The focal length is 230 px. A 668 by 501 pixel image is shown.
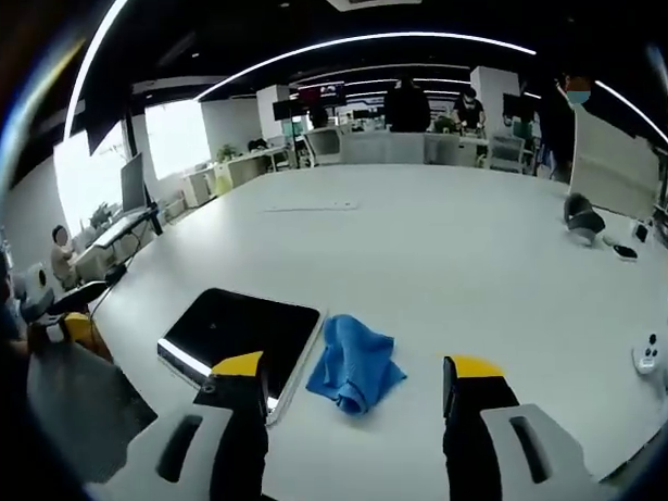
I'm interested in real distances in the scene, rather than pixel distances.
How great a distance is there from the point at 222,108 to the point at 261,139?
1806 millimetres

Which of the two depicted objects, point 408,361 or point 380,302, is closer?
point 408,361

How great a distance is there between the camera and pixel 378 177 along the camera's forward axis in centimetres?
83.6

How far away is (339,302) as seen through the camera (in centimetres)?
29.8

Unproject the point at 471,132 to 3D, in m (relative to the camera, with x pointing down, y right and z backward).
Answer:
(-1.876, 2.118, -2.762)

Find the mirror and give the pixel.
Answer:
(244, 333)

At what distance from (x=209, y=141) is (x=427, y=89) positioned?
552.8cm

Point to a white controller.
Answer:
(646, 357)

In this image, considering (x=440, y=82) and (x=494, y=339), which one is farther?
(x=440, y=82)

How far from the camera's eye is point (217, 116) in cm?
449.4

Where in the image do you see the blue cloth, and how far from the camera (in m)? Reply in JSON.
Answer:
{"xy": [354, 362], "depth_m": 0.184}

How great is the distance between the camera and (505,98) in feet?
7.176

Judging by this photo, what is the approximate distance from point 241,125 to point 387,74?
13.213 ft

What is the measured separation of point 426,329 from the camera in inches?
9.26

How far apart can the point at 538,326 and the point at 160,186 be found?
5.277 meters

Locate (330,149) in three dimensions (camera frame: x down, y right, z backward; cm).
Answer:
(-98.5, -4.0, -209.0)

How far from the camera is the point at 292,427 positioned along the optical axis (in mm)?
160

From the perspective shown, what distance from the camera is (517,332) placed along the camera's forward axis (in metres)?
0.194

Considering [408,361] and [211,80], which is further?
[211,80]

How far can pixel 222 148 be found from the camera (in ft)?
12.755
